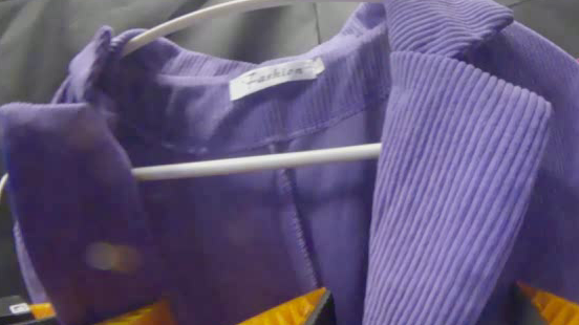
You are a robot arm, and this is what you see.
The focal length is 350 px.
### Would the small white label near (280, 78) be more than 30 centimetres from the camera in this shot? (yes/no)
No

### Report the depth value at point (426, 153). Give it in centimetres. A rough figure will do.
Around 11 centimetres

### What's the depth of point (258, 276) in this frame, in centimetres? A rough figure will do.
Around 17 centimetres

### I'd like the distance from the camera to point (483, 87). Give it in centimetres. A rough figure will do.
Around 10 centimetres

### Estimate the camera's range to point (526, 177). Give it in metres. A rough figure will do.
Around 0.08 metres

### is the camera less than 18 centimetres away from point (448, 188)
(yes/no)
Yes

